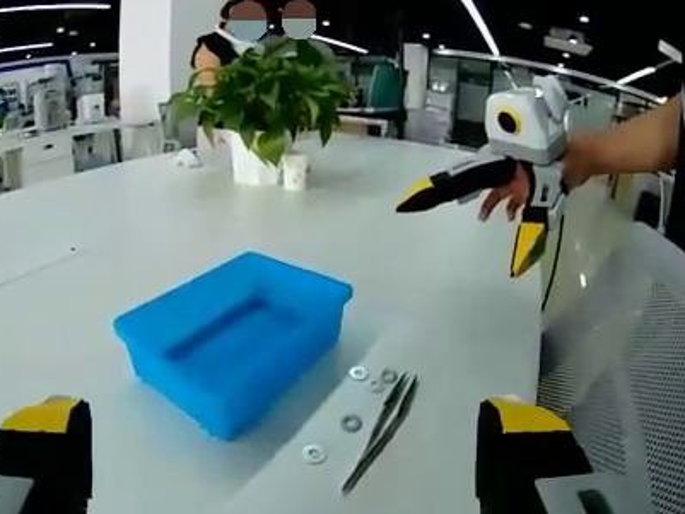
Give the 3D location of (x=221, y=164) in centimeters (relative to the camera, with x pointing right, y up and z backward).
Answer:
(-34.3, 26.6, -96.1)

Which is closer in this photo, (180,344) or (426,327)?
(180,344)

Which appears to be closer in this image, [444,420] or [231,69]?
[444,420]

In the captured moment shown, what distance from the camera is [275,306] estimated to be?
0.354 m

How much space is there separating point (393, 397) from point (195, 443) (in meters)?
0.150

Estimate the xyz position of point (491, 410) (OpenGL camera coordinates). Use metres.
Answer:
(0.050, -0.049, -0.102)

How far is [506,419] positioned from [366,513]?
13.3 cm

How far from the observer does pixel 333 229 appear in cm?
57.1

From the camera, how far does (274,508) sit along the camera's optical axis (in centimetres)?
17.0

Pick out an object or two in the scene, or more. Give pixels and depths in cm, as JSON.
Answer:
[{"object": "washers", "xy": [359, 373], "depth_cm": 28.7}, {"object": "tweezers", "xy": [381, 427], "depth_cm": 23.7}]

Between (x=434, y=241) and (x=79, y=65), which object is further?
(x=79, y=65)

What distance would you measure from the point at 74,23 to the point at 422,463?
626.0 centimetres

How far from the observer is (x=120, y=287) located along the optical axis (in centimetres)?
35.2

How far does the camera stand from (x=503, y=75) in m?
4.848

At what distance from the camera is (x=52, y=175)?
203.3cm

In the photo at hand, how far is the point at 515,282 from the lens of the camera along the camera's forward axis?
0.455 meters

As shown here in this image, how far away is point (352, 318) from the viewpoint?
1.172 ft

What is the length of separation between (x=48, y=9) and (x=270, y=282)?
563.2cm
